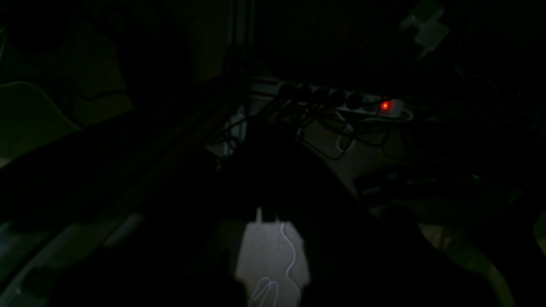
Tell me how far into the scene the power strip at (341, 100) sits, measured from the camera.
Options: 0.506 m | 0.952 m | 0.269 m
0.506 m
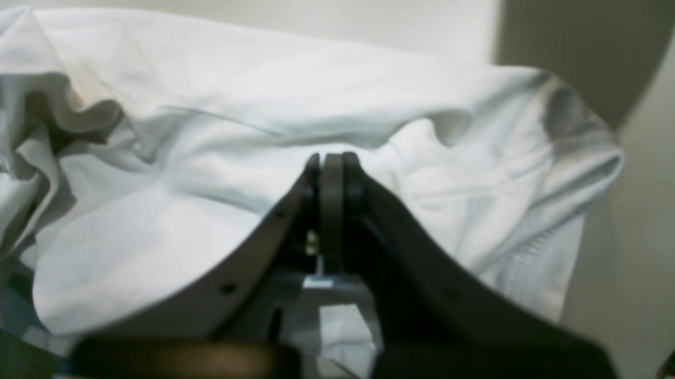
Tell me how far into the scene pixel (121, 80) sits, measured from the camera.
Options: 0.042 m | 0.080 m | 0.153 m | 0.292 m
0.153 m
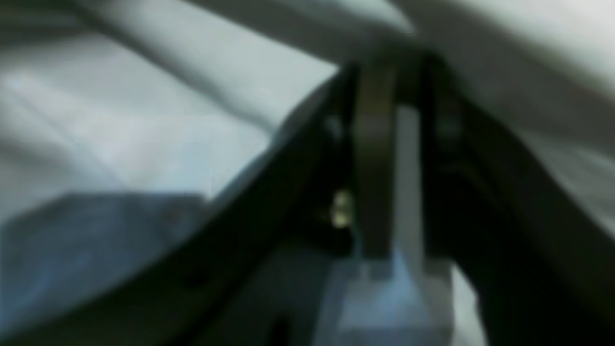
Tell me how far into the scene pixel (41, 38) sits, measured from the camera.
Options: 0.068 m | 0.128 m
0.128 m
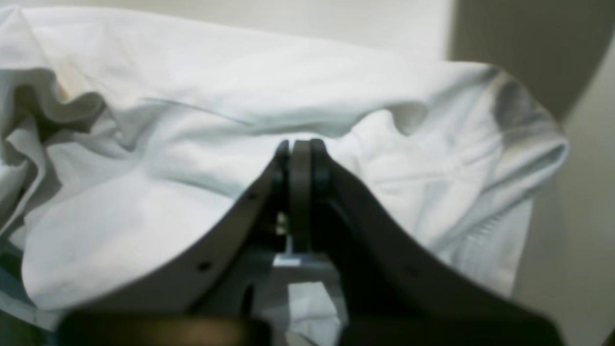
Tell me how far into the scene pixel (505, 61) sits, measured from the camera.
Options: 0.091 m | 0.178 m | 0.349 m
0.178 m
